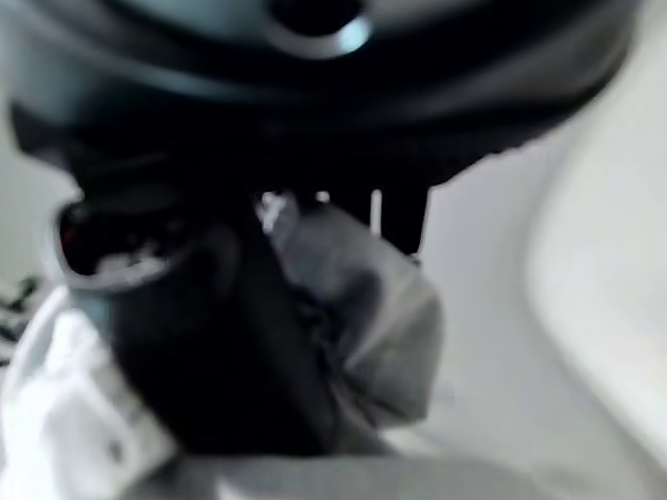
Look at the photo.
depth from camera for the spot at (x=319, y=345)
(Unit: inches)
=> I'd say 3.2 in.
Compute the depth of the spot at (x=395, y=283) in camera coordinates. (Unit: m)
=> 0.087 m from the camera.
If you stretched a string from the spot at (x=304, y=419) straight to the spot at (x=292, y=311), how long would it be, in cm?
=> Roughly 2.3 cm.
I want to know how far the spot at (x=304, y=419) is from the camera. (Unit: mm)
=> Around 72 mm.
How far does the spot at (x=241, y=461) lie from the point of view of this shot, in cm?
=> Depth: 6.6 cm.
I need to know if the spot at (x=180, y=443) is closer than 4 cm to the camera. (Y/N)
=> N
